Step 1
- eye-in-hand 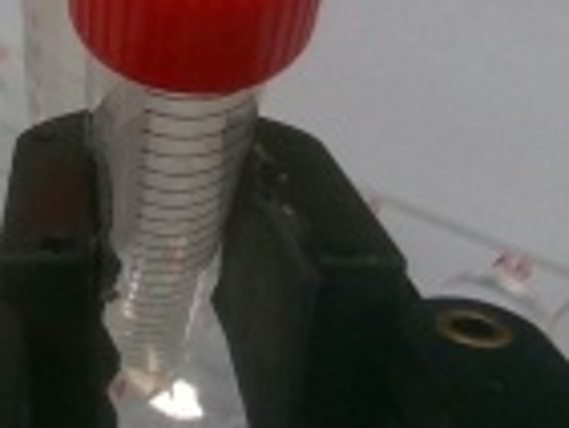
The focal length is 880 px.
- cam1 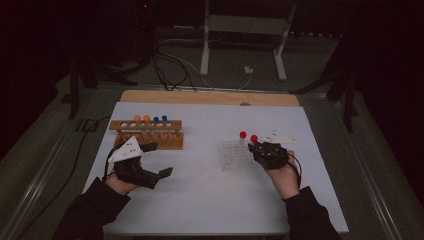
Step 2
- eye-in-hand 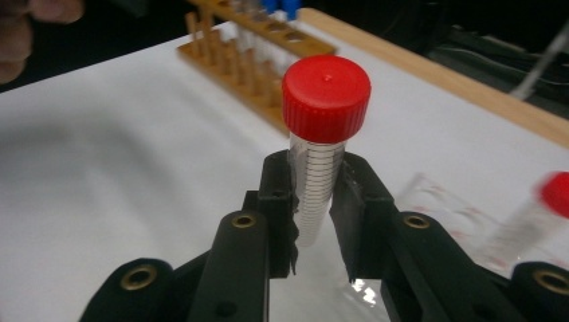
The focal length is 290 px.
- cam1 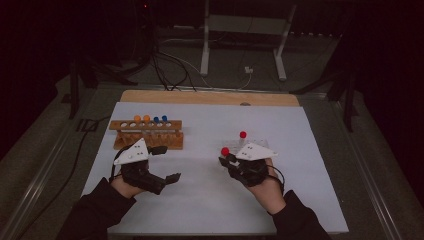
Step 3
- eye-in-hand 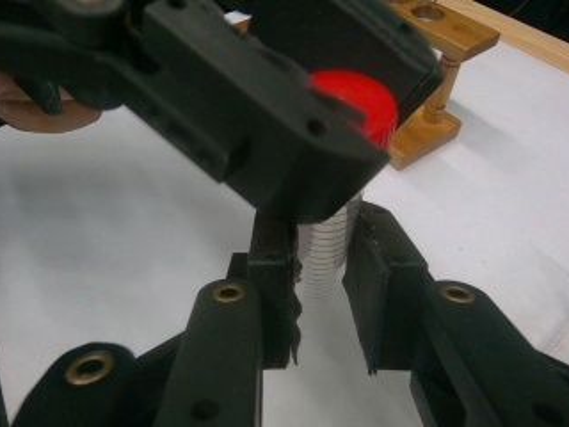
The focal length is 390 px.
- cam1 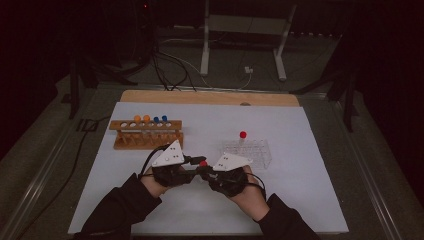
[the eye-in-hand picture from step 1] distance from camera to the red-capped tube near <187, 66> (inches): 2.2
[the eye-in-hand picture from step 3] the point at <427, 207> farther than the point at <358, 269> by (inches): 7.0
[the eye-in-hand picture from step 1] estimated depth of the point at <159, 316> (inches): 3.9
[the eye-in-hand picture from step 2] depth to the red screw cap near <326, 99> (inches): 2.1
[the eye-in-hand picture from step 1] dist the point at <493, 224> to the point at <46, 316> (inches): 7.5
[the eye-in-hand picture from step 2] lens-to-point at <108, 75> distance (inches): 15.8
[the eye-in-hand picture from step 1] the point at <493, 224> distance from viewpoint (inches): 9.8
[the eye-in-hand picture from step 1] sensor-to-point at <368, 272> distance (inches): 3.0
